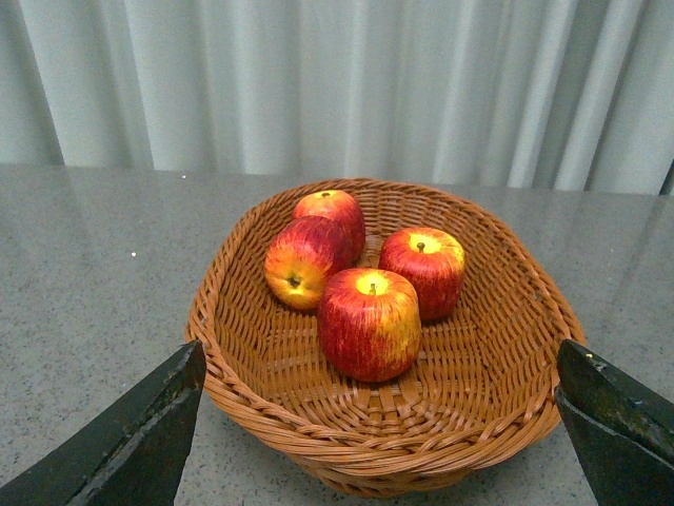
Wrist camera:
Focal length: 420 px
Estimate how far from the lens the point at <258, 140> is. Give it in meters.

Approx. 0.650m

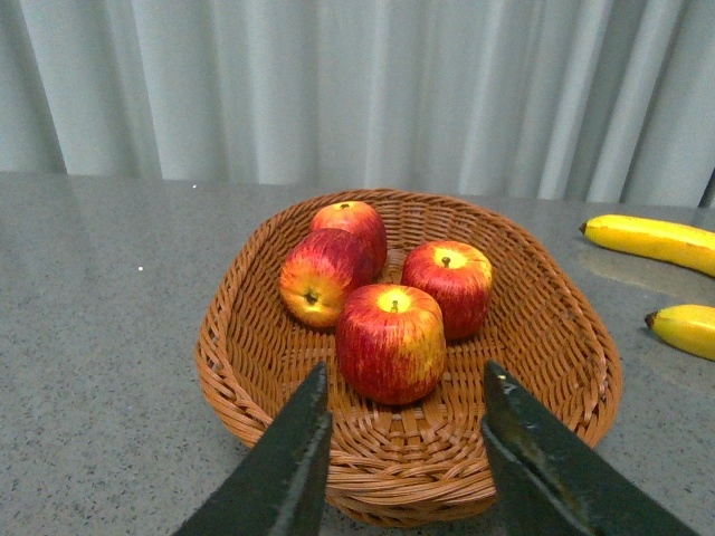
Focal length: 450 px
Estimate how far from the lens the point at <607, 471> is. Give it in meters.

Approx. 0.066m

